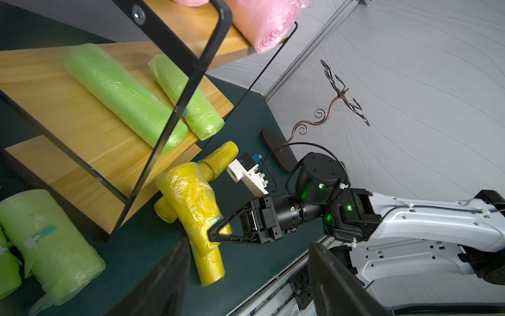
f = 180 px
The lime green roll seen at <92, 66> sits on which side of the fingers, left or right? Reply in plain English.
Left for the lime green roll seen at <92, 66>.
The pink roll seen at <263, 19> sits on which side of the fingers, left or right? Reply in plain English.
Right for the pink roll seen at <263, 19>.
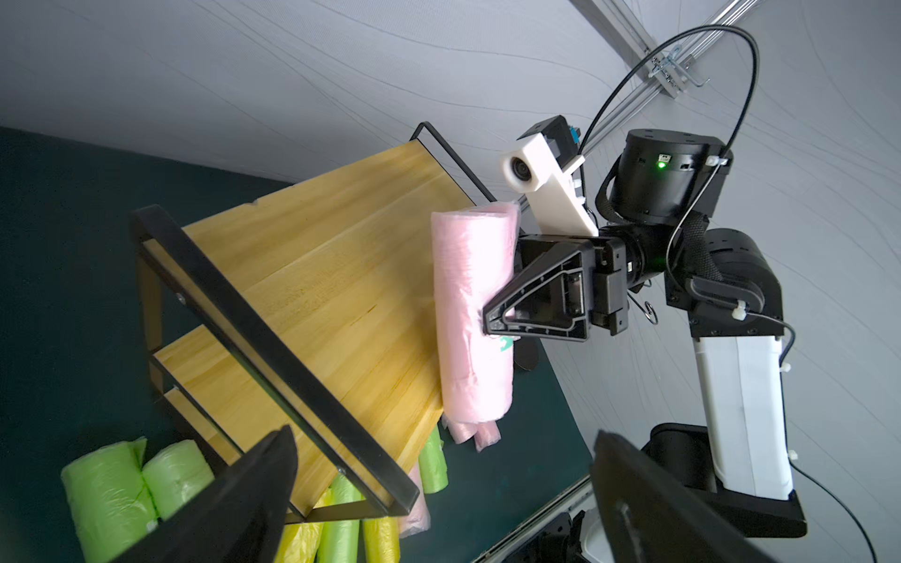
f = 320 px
The lime green roll seen at <108, 495> sits on which side of the fingers, left or right? Reply in plain English.
Left for the lime green roll seen at <108, 495>.
The yellow roll seen at <380, 530> sits on which side of the fingers, left or right? Reply in plain English.
Left for the yellow roll seen at <380, 530>.
